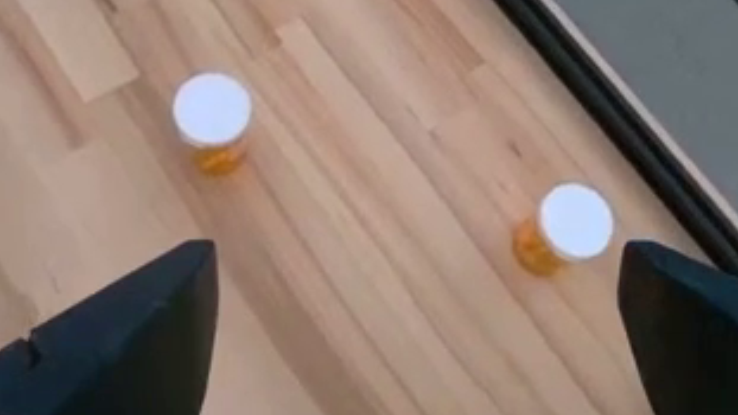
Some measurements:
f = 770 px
Camera-to-point at (663, 347) range? Reply in plain English.
The point at (663, 347) is at a depth of 0.097 m.
The point at (663, 347) and the point at (62, 79): distance? Reply in plain English.
In the real scene, the point at (663, 347) and the point at (62, 79) are separated by 0.493 m, point to point.
Compared with the point at (84, 309), is the point at (62, 79) farther from the camera? Answer yes or no.
Yes.
the point at (620, 93) further from lens than the point at (122, 406)
Answer yes or no.
Yes.
What's the depth to the point at (653, 219)? Reply in plain English.
The point at (653, 219) lies at roughly 0.541 m from the camera.
